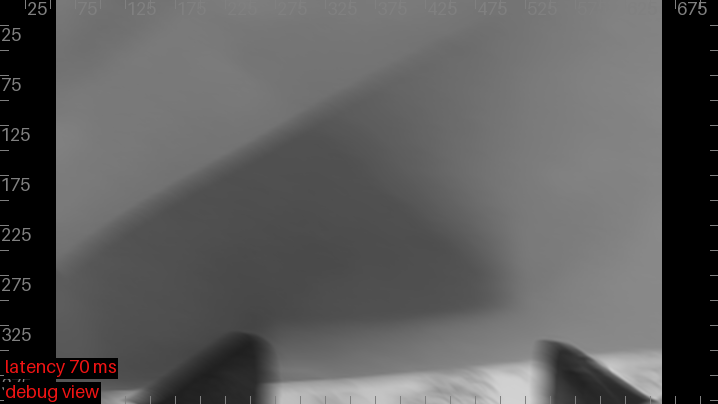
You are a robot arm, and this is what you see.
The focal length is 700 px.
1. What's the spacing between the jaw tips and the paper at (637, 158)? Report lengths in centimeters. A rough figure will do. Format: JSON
{"result_cm": 9}
